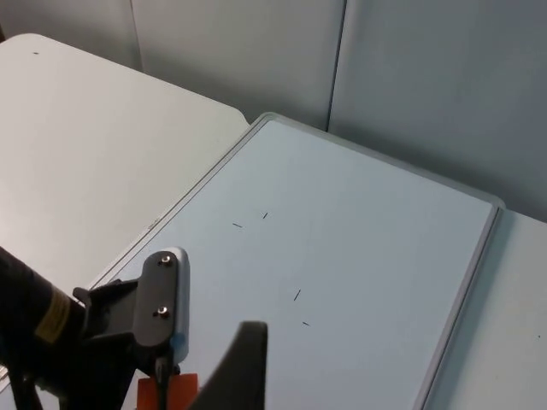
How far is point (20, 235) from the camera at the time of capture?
2.208 ft

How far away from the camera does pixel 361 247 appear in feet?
2.208

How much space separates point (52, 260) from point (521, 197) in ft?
2.112

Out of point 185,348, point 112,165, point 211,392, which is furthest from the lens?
point 112,165

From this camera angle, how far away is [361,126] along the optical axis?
82.1 centimetres

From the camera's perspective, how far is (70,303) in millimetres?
332

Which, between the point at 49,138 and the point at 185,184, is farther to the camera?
the point at 49,138

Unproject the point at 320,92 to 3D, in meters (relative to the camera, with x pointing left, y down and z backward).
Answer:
(-0.074, -0.200, -0.820)

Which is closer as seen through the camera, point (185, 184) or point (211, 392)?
point (211, 392)

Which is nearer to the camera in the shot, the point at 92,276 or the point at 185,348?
the point at 185,348

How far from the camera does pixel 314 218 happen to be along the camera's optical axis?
704 mm

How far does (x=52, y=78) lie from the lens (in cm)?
91.9

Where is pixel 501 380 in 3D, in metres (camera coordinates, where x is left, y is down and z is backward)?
(-0.246, 0.174, -0.567)

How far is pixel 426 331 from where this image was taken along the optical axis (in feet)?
1.949

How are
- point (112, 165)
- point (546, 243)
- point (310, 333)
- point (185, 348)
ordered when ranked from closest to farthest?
point (185, 348), point (310, 333), point (546, 243), point (112, 165)

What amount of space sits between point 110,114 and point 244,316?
451 millimetres

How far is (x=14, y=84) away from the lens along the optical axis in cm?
90.0

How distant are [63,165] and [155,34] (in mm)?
312

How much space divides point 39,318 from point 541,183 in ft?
2.184

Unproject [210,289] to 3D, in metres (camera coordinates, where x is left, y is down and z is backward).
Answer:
(0.074, 0.084, -0.617)

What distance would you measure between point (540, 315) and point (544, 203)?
190mm

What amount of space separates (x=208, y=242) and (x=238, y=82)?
0.352 m

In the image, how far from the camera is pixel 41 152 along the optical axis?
0.783 m
